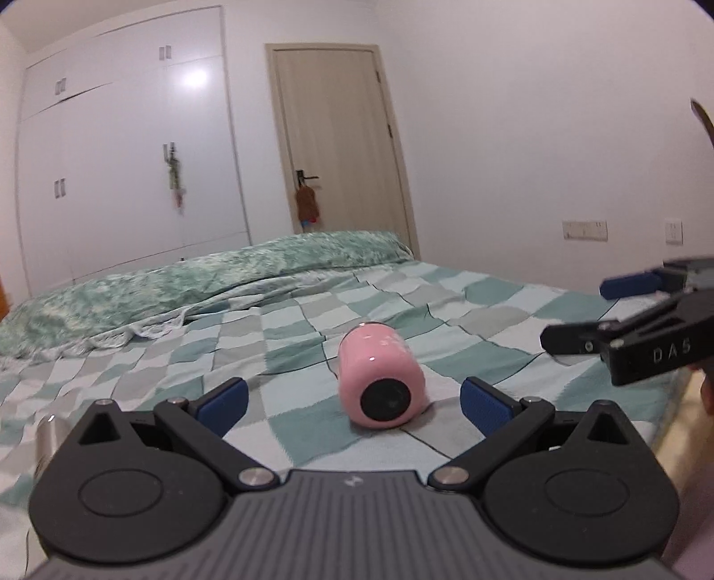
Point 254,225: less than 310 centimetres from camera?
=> Yes.
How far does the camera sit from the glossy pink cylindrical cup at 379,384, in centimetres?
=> 28.5 centimetres.
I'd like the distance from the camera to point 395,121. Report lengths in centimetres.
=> 236.3 centimetres.
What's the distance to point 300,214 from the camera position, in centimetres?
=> 216.4 centimetres.
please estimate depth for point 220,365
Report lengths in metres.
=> 0.521 metres.
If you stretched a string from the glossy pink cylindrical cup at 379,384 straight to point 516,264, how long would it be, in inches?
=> 69.0 inches.
